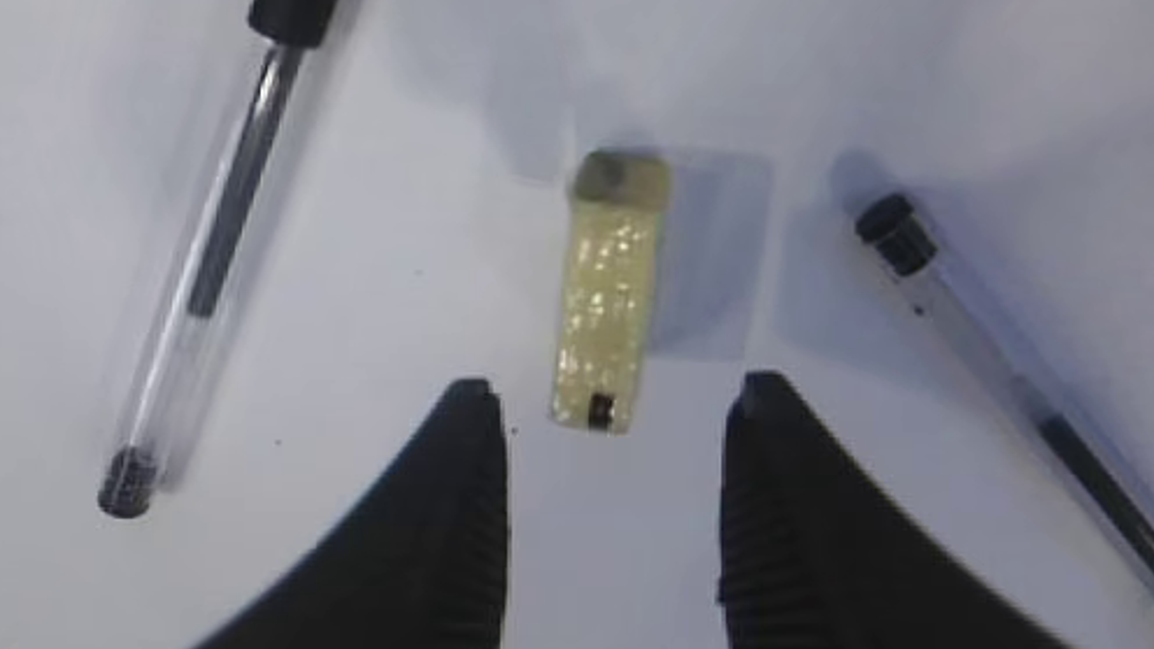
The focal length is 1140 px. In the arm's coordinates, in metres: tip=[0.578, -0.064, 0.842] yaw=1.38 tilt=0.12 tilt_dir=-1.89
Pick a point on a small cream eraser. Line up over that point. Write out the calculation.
Small cream eraser: pixel (610, 287)
Going straight down, the gripper lands at: (627, 288)
Gap right in the image ~ -0.002 m
Gap up in the image ~ 0.000 m
Image right, in the arm's axes = (cos(yaw), sin(yaw)) = (cos(1.38), sin(1.38)) = (0.190, 0.982)
Image up, in the arm's axes = (-sin(yaw), cos(yaw)) = (-0.982, 0.190)
Move = gap right * image right + gap up * image up = -0.002 * (0.190, 0.982) + 0.000 * (-0.982, 0.190) = (0.000, -0.002) m
New position = tip + move = (0.578, -0.064) + (0.000, -0.002) = (0.578, -0.066) m
Distance to move = sqrt(0.000**2 + (-0.002)**2) = 0.002 m
Already lined up (within 0.02 m)? 0.002 < 0.02, so yes
